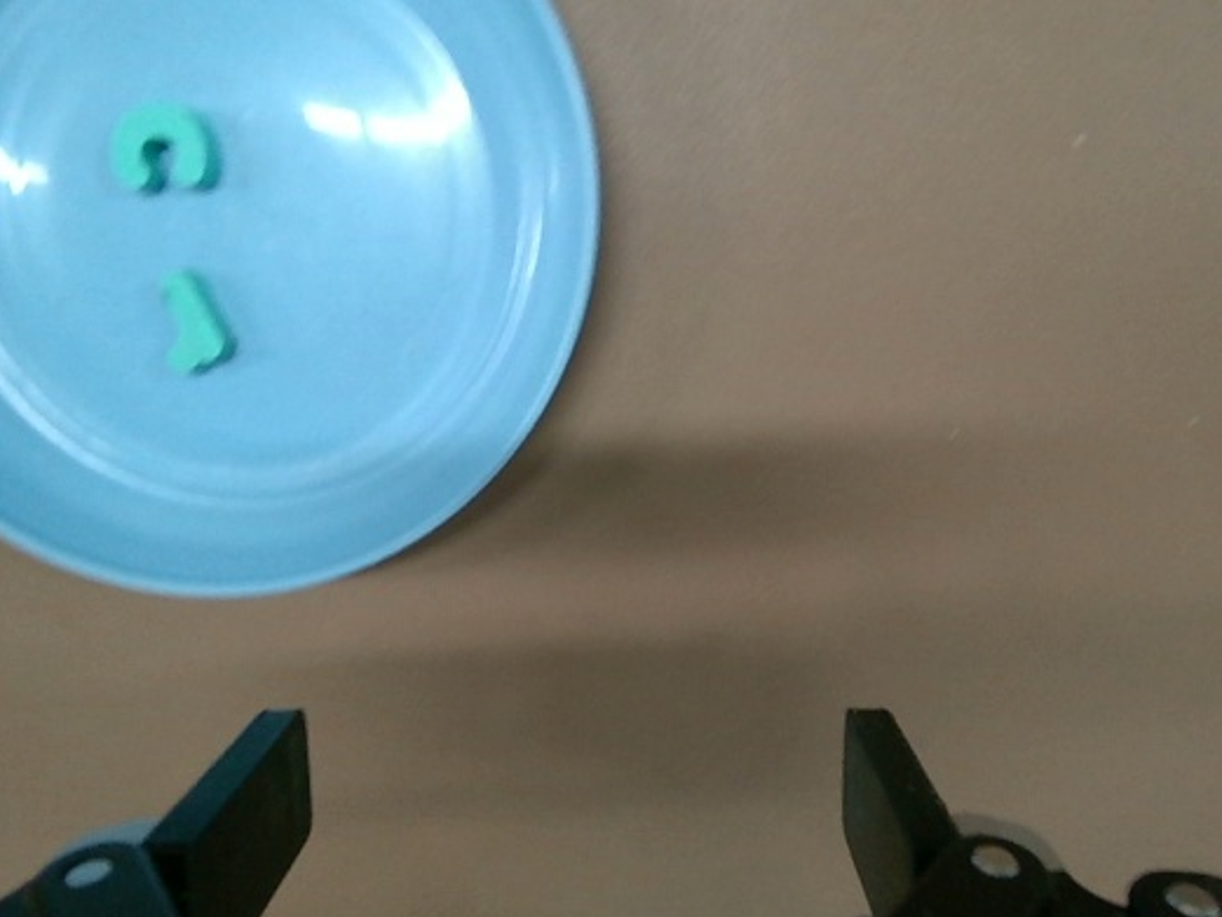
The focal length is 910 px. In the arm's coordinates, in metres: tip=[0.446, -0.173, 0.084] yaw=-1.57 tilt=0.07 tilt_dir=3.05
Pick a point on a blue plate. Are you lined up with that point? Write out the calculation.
Blue plate: at (383, 437)
Spot straight below the gripper: (601, 555)
Error right in the image ≈ -0.057 m
Error up in the image ≈ 0.036 m
Image right, in the arm's axes = (cos(yaw), sin(yaw)) = (cos(-1.57), sin(-1.57)) = (0.001, -1.000)
Image up, in the arm's axes = (-sin(yaw), cos(yaw)) = (1.000, 0.001)
Move = error right · image right + error up · image up = -0.057 · (0.001, -1.000) + 0.036 · (1.000, 0.001) = (0.036, 0.057) m
New position = tip + move = (0.446, -0.173) + (0.036, 0.057) = (0.482, -0.116) m
Distance to move = √(0.036² + 0.057²) = 0.067 m
Lined up (within 0.02 m)? 0.067 ≥ 0.02, so no
